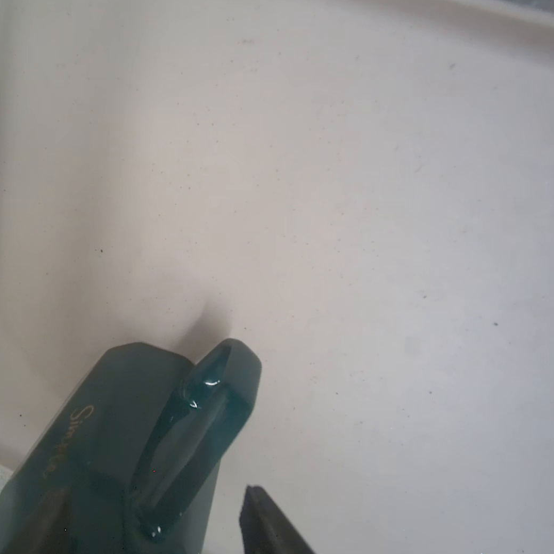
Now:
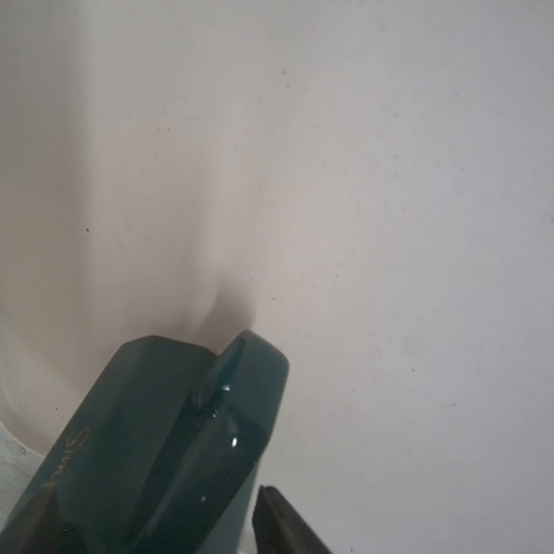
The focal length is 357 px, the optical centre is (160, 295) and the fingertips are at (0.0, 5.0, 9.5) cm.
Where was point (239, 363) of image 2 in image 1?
[228, 357]
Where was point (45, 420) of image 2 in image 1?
[3, 428]
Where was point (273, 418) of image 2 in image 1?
[253, 402]
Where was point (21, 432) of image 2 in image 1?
out of view
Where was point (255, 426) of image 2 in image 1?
[243, 401]
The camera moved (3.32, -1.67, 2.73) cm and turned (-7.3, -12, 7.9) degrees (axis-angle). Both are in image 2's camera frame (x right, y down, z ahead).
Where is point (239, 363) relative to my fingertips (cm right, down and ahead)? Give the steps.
In image 1: (228, 357)
Lens distortion: small
With the camera's turn undone = (228, 357) rotated by (7.3, 12, -7.9) degrees = (314, 298)
Parallax in x = 314 - 239 = 75 px
Pixels from centre = 314 - 160 = 154 px
Depth = (focal length · move right - pixels from centre · move ahead) / parallax = (357 · 3.32 - 154 · 2.73) / 75 = (1185.24 - 420.42) / 75 = 764.82 / 75 = 10.2 cm
Right of the camera ≈ 2.3 cm
Down from the camera ≈ 1.8 cm
Offset = (right, down, depth) - fingertips = (2.3, 1.8, 10.2) - (0.0, 5.0, 9.5) = (2.3, -3.2, 0.7) cm
Would the fingertips close on that exact spot? no
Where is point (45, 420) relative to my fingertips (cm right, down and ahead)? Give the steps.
In image 1: (3, 428)
Lens distortion: small
With the camera's turn undone = (3, 428) rotated by (7.3, 12, -7.9) degrees = (104, 385)
Parallax in x = 104 - 45 = 59 px
Pixels from centre = 104 - 160 = -56 px
Depth = (focal length · move right - pixels from centre · move ahead) / parallax = (357 · 3.32 - (-56) · 2.73) / 59 = (1185.24 - (-152.88)) / 59 = 1338.12 / 59 = 22.7 cm
Right of the camera ≈ -7.3 cm
Down from the camera ≈ 7.4 cm
Offset = (right, down, depth) - fingertips = (-7.3, 7.4, 22.7) - (0.0, 5.0, 9.5) = (-7.3, 2.4, 13.2) cm
Would the fingertips close on that exact spot? no
